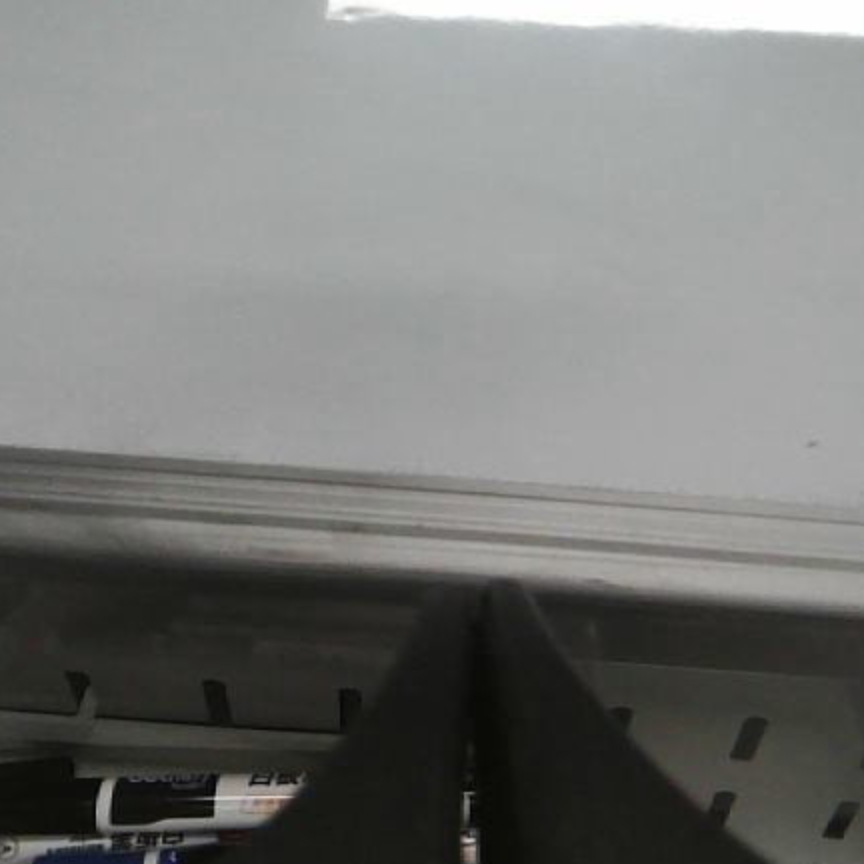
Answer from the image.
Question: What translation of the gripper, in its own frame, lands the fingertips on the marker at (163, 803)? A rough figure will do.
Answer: Left 75 millimetres, down 102 millimetres, forward 87 millimetres.

